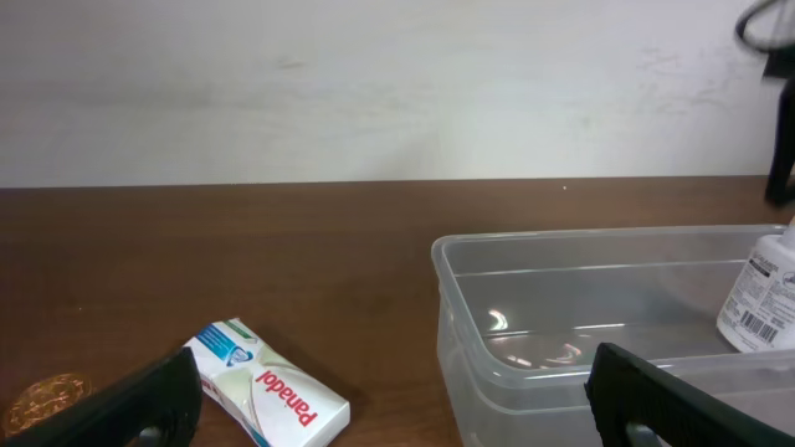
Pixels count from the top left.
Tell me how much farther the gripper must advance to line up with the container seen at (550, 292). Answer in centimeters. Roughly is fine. 20 centimeters ahead.
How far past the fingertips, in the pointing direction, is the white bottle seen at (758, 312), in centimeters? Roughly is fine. Looks like 18 centimeters.
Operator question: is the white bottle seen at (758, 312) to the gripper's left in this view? No.
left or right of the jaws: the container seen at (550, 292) Right, that's it.
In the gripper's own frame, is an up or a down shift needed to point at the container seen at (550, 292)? To aim directly at the container seen at (550, 292), the end effector must shift, in its own frame, down.
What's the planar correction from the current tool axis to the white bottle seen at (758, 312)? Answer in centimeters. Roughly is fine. Move 29 centimeters to the right and 13 centimeters down.
